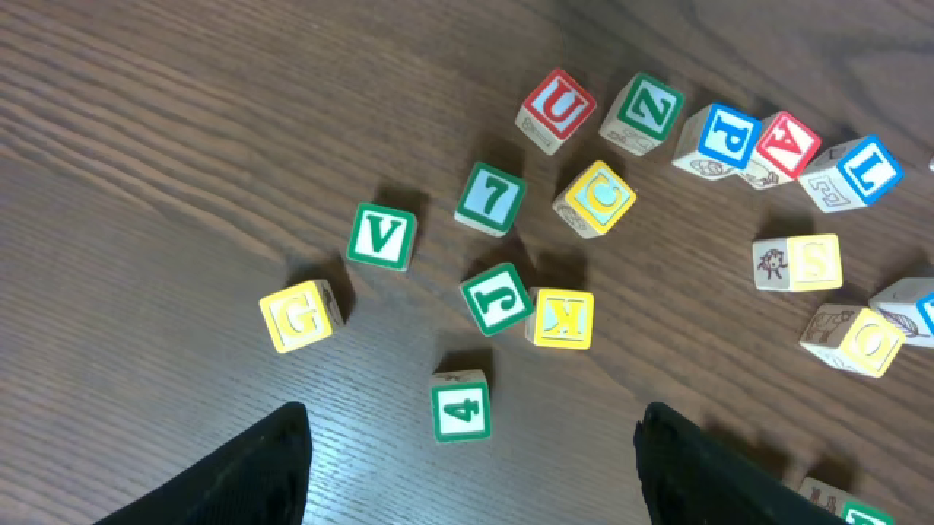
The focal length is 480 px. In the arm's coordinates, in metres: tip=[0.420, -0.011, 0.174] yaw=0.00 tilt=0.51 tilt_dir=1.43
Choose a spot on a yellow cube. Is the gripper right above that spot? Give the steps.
Yellow cube: pixel (559, 325)
Where the gripper would land: (442, 337)
Offset right in the image ≈ 0.060 m
Offset up in the image ≈ 0.009 m
Image right, in the arm's axes = (cos(yaw), sin(yaw)) = (cos(0.00), sin(0.00)) = (1.000, 0.000)
Image up, in the arm's axes = (-sin(yaw), cos(yaw)) = (0.000, 1.000)
Move = offset right × image right + offset up × image up = 0.060 × (1.000, 0.000) + 0.009 × (0.000, 1.000) = (0.060, 0.009) m
Target = tip + move = (0.420, -0.011) + (0.060, 0.009) = (0.480, -0.002) m
Distance to move = √(0.060² + 0.009²) = 0.061 m
Lined up (within 0.02 m)? 0.061 ≥ 0.02, so no
